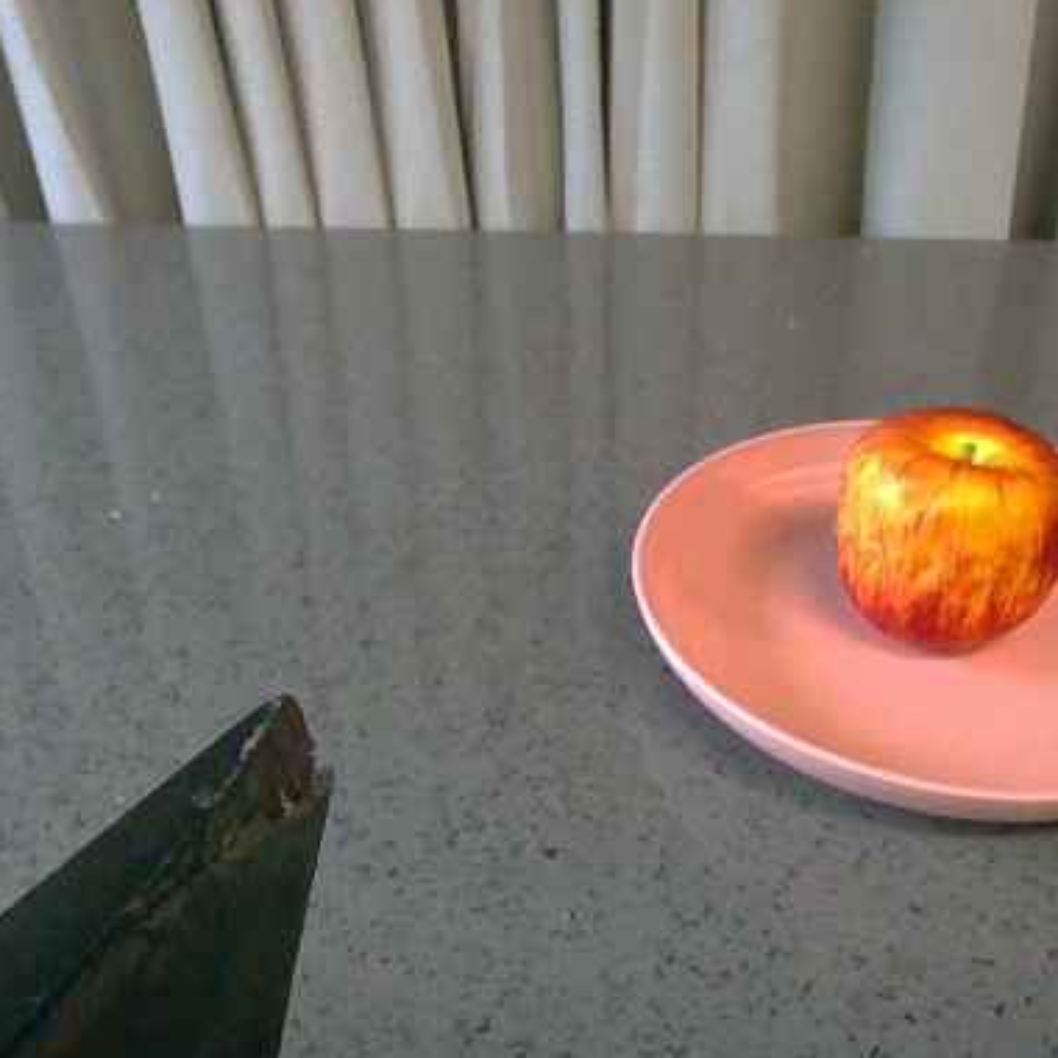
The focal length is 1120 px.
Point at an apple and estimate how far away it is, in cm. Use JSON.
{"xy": [953, 519], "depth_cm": 30.7}
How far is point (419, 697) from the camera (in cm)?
32.8
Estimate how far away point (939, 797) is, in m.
0.263
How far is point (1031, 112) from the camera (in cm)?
69.1
